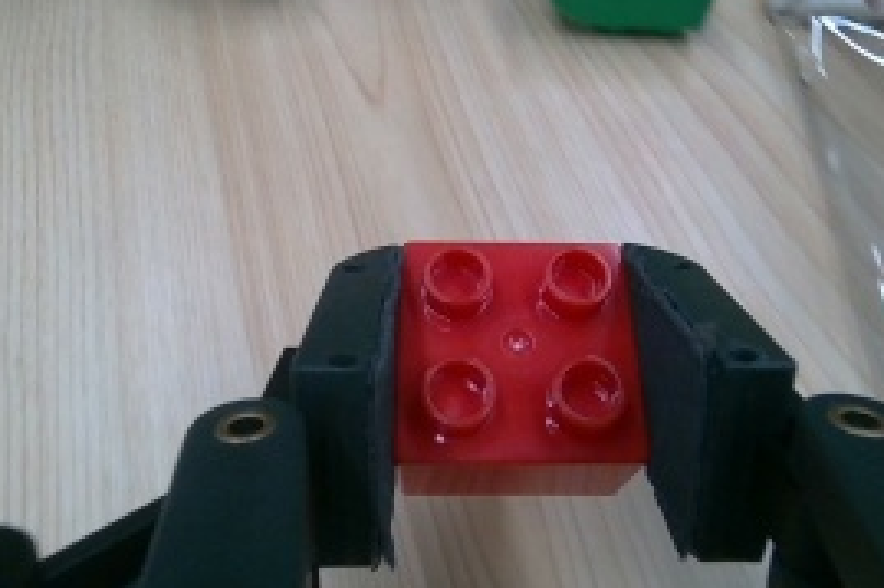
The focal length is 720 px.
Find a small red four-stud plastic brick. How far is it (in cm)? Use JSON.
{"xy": [517, 359], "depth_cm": 9.3}
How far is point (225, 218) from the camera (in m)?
0.163
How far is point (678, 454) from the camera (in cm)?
7.9
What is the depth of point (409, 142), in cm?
17.7
